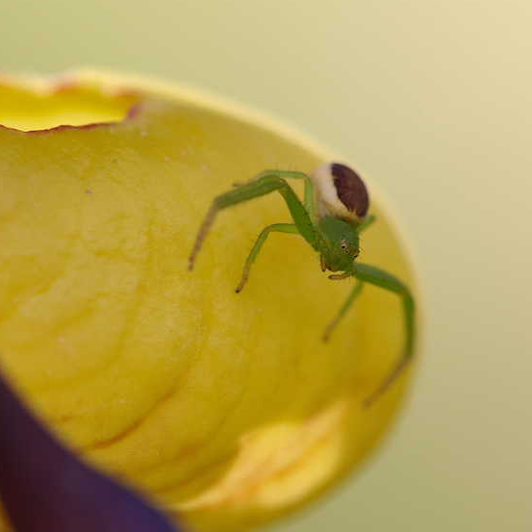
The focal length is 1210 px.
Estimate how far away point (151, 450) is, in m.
0.05
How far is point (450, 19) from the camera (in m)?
0.08
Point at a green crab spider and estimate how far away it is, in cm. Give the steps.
Location: (325, 236)
Endpoints: (264, 172), (414, 351)
Apparent span = √((414 − 264)² + (351 − 172)²) = 234 px
Actual span ≈ 1.1 cm
Depth = focal length × actual span ÷ apparent span = 1210 × 1.1 ÷ 234 = 5.7 cm
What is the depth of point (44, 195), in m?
0.05
